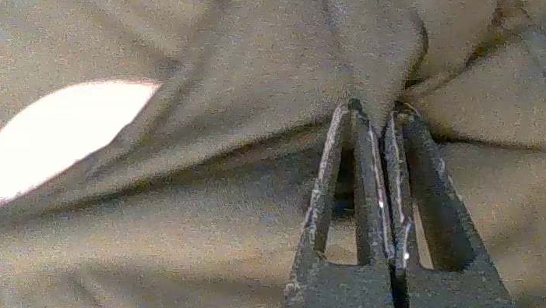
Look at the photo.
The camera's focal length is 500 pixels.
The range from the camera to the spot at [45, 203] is 0.165 metres.
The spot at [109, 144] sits 0.156 metres from the camera.
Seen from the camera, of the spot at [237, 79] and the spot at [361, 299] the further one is the spot at [237, 79].
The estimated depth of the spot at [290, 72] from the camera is 0.139 metres.
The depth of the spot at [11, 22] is 0.147 metres.
